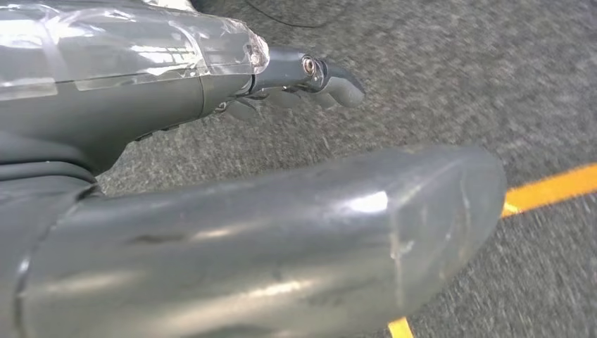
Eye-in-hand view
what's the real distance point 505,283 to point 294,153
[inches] 13.0 in or so.
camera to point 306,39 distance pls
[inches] Estimated at 17.6 in.
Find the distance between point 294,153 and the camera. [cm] About 46.9 cm.
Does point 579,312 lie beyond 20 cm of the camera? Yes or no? Yes.
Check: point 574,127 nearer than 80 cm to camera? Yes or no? Yes.
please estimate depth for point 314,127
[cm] Maybe 45.5 cm.
